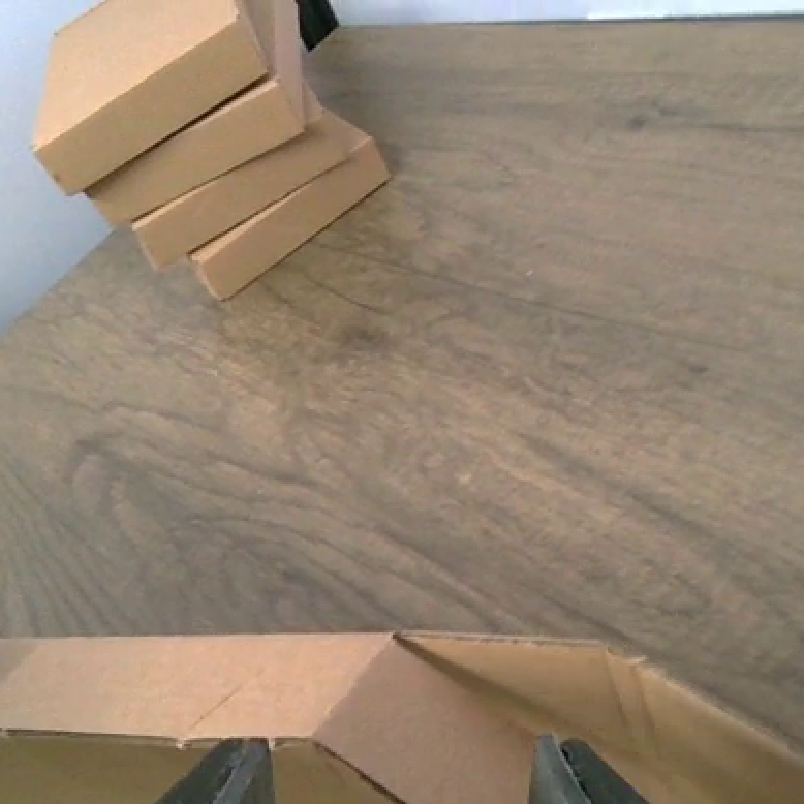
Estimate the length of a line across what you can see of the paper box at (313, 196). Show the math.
True size ≈ 13.6 cm
Edges: (204, 284), (377, 146)
Size in pixels = √((377 − 204)² + (284 − 146)²) = 221 px
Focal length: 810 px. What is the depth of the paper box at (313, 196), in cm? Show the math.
Distance from the camera = focal length × true size / size in pixels = 810 × 13.6 / 221 = 49.8 cm
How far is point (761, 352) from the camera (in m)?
0.315
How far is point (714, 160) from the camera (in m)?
0.394
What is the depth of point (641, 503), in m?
0.298
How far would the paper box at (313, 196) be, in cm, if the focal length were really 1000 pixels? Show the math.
Distance from the camera = focal length × true size / size in pixels = 1000 × 13.6 / 221 = 61.5 cm
